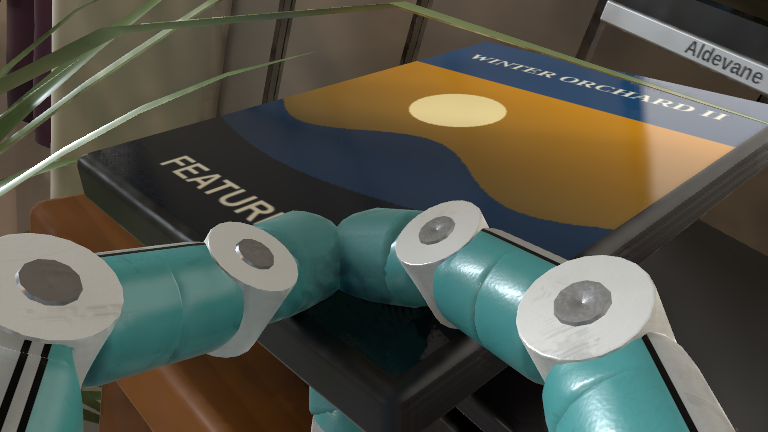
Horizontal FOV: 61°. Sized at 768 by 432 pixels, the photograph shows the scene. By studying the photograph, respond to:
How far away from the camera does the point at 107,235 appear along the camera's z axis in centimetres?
25.3

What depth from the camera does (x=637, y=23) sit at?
0.35 metres

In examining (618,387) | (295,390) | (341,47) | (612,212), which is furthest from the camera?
(341,47)

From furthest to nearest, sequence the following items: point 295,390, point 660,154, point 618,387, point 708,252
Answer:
point 708,252, point 295,390, point 660,154, point 618,387

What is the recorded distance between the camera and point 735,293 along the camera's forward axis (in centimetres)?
25.1

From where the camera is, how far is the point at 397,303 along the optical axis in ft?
0.39

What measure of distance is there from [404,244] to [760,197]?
0.55 metres

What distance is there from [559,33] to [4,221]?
3.850 ft

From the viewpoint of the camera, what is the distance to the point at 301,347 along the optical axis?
0.12m

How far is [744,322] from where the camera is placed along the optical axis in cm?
23.3

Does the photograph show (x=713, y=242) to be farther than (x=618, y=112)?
Yes

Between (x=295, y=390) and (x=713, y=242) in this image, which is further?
(x=713, y=242)

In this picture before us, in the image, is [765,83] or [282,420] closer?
[282,420]

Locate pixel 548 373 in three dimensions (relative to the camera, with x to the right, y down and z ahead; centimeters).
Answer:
(2.0, 1.9, 7.8)

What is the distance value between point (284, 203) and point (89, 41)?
6.2 cm

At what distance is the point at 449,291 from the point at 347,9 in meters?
0.06

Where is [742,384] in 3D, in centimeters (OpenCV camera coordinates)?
(11.0, 5.2, 19.9)

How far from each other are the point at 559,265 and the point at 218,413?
5.47 inches

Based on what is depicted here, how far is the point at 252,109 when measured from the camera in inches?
8.66

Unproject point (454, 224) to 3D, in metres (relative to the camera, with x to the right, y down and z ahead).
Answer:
(0.012, 0.001, 0.108)

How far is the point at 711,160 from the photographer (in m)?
0.18

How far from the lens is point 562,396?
0.240 feet
